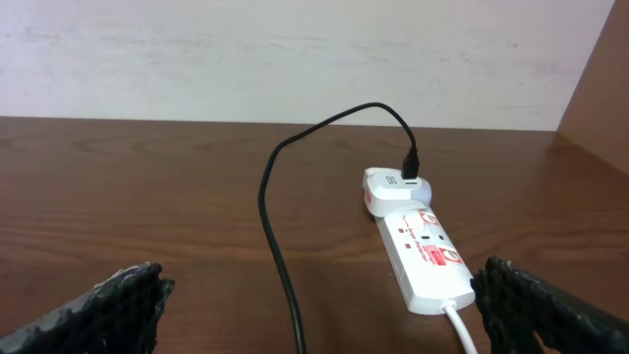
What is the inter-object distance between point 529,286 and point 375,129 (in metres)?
0.550

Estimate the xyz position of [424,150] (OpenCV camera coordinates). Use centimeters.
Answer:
(18.9, -4.1, 53.5)

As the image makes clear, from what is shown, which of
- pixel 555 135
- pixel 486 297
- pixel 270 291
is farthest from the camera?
pixel 555 135

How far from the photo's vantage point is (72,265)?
0.303 metres

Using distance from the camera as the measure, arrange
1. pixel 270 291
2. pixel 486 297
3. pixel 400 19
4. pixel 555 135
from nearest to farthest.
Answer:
pixel 486 297, pixel 270 291, pixel 400 19, pixel 555 135

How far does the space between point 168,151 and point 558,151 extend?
658 mm

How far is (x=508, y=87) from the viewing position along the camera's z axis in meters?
0.596

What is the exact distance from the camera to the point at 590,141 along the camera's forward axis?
569 millimetres

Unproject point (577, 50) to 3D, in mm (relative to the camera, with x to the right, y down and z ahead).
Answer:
(477, -224, 566)

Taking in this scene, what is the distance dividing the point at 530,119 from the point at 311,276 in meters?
0.589

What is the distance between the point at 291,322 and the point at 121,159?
0.375 meters

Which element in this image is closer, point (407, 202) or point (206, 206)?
point (407, 202)

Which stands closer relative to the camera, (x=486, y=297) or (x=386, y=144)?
(x=486, y=297)

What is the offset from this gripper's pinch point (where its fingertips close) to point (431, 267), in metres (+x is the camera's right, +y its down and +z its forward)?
(0.107, 0.047, 0.187)

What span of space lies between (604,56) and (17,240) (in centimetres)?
88.1

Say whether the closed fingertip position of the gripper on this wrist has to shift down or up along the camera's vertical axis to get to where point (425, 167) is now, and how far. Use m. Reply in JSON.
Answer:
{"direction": "up", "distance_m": 0.047}

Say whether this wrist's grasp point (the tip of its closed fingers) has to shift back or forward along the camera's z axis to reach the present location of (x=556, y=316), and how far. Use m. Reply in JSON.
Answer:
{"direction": "back", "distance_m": 0.031}

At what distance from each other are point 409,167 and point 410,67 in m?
0.265

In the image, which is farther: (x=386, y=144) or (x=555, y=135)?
(x=555, y=135)

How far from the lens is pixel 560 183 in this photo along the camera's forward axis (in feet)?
1.510

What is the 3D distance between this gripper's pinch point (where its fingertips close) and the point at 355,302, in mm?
201

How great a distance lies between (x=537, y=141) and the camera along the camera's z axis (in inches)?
23.11

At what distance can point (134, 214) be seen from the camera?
14.59 inches

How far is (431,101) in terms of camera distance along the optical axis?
1.985 feet

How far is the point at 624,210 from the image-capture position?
0.408 meters

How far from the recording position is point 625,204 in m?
0.421

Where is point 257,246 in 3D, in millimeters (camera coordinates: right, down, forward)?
(-57, 74, 332)
